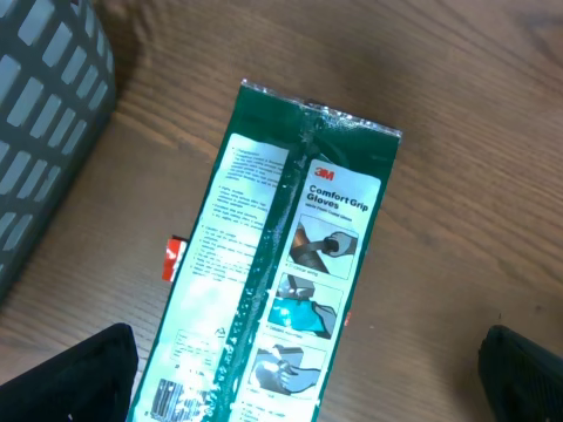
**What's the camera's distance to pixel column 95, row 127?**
~31.4 centimetres

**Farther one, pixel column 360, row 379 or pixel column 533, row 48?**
Pixel column 533, row 48

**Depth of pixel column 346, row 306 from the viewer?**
~29.5 centimetres

